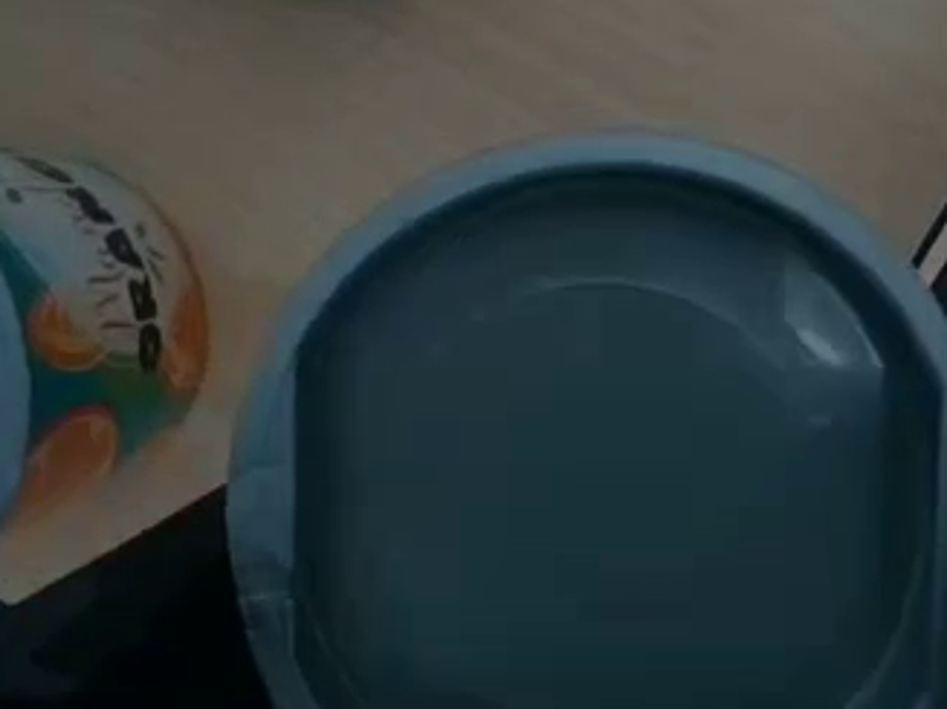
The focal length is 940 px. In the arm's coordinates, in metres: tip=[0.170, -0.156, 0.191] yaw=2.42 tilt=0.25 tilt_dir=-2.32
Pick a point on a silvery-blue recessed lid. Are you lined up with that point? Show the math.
Silvery-blue recessed lid: at (612, 493)
Spot straight below the gripper: (599, 504)
Offset right in the image ≈ -0.002 m
Offset up in the image ≈ 0.008 m
Image right, in the arm's axes = (cos(yaw), sin(yaw)) = (cos(2.42), sin(2.42)) = (-0.751, 0.661)
Image up, in the arm's axes = (-sin(yaw), cos(yaw)) = (-0.661, -0.751)
Move = offset right × image right + offset up × image up = -0.002 × (-0.751, 0.661) + 0.008 × (-0.661, -0.751) = (-0.004, -0.007) m
New position = tip + move = (0.170, -0.156) + (-0.004, -0.007) = (0.166, -0.163) m
Distance to move = √((-0.004)² + (-0.007)²) = 0.008 m
Lined up (within 0.02 m)? 0.008 < 0.02, so yes
